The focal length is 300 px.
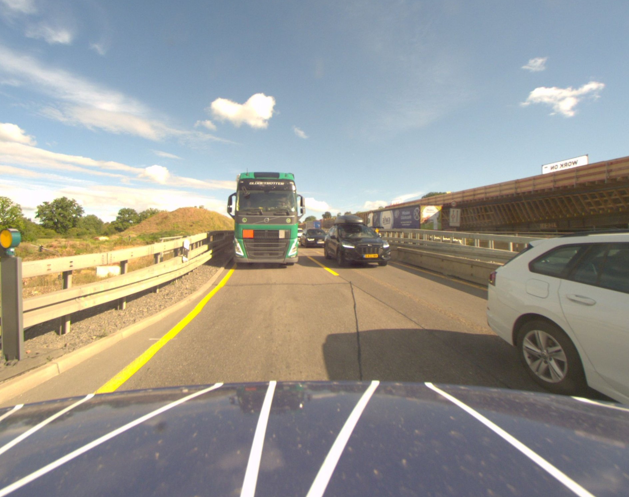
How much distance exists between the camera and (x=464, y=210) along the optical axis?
43.4 meters

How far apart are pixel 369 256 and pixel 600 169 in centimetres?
2195

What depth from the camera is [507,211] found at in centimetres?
3683

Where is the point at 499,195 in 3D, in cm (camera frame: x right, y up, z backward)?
(1755, 529, -3205)

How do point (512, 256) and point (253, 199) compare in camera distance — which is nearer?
point (512, 256)

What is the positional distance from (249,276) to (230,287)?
1.97m

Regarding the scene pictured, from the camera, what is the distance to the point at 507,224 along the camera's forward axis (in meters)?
35.3

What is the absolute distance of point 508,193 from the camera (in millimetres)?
31017

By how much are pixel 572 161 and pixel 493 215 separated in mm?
11463

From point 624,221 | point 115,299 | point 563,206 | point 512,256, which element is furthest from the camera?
point 563,206

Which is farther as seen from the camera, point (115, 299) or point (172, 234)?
point (172, 234)

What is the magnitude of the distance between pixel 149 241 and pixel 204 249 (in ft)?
234

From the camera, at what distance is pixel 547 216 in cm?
3069

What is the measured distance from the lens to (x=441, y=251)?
12823 millimetres

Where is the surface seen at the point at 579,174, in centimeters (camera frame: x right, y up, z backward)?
(1910, 556, -2493)

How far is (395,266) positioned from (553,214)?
24.7 m

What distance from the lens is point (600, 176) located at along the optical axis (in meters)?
23.6

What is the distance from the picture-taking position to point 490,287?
390 centimetres

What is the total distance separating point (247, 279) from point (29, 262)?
237 feet

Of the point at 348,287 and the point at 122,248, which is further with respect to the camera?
the point at 122,248

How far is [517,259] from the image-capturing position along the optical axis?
371cm

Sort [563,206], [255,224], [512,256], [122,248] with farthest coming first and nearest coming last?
[122,248] → [563,206] → [255,224] → [512,256]

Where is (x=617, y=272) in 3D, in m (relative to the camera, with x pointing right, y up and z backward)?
(2.36, -0.17, -2.78)
